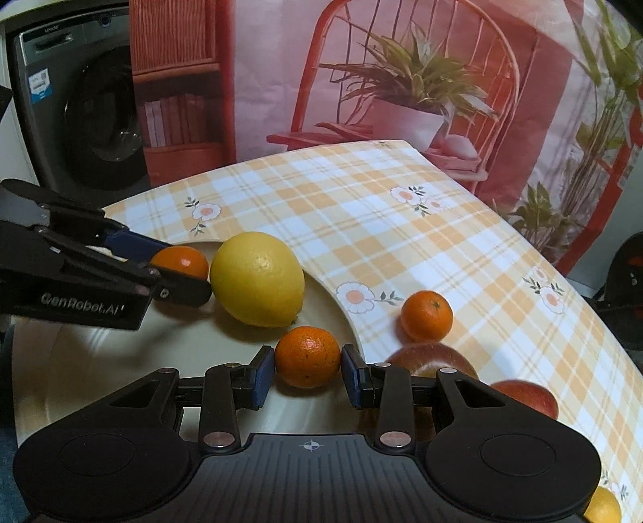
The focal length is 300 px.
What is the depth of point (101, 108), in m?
0.655
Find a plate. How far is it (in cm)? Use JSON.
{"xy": [88, 364], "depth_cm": 15.5}
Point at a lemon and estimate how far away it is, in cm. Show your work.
Position in the image: (255, 271)
Edges: (210, 279), (304, 279)
Apparent size = 304 - 210 = 94 px
Physical size: about 5.7 cm
Depth = focal length * physical size / apparent size = 300 * 5.7 / 94 = 18.2 cm
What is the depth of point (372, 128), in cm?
49.2
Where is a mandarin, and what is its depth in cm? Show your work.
Position in the image: (306, 355)
Edges: (308, 326), (308, 388)
Apparent size = 388 - 326 = 62 px
Physical size: about 3.0 cm
Depth = focal length * physical size / apparent size = 300 * 3.0 / 62 = 14.5 cm
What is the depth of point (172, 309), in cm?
19.6
